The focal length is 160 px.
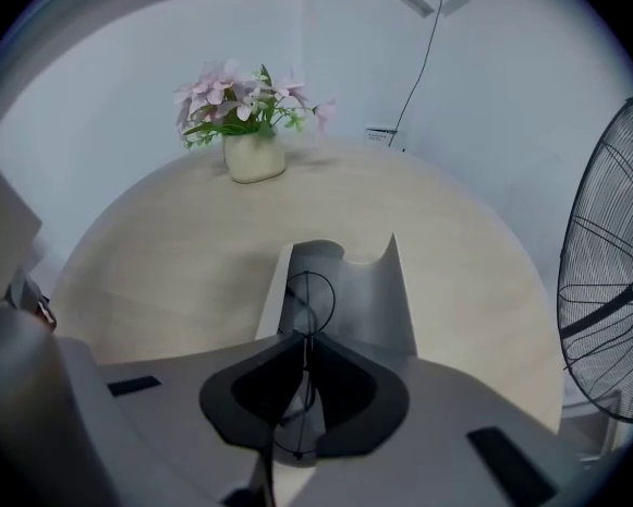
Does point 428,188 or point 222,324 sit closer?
point 222,324

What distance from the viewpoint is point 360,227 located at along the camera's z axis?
0.205 m

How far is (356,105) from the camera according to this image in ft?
2.182

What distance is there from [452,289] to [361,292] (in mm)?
120

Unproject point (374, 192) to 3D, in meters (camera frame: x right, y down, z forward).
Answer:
(0.098, -0.103, 0.261)

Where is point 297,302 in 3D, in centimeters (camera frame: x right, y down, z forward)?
(-1.6, 4.3, 13.8)

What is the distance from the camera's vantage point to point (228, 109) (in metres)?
0.152

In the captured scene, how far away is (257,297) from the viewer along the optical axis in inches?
5.76

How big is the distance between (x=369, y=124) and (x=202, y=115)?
37.00 inches

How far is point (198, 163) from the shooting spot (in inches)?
13.06

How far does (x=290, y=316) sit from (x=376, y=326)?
0.237ft

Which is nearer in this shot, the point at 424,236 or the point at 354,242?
the point at 354,242

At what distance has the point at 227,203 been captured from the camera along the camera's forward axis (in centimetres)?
22.7

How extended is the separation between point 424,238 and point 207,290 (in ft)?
0.894

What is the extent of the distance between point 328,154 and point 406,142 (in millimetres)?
932

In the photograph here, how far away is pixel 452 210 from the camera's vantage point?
0.258 meters

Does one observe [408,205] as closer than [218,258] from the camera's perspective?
No

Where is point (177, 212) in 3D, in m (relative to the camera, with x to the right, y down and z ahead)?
(-0.226, -0.068, 0.214)

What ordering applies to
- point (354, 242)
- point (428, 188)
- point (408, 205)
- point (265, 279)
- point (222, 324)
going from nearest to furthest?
point (222, 324)
point (265, 279)
point (354, 242)
point (408, 205)
point (428, 188)

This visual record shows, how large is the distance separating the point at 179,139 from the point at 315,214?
29.42 inches

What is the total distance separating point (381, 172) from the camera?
0.312 meters

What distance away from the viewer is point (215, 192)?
24.4 cm

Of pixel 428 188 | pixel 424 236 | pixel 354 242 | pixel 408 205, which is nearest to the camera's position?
pixel 354 242
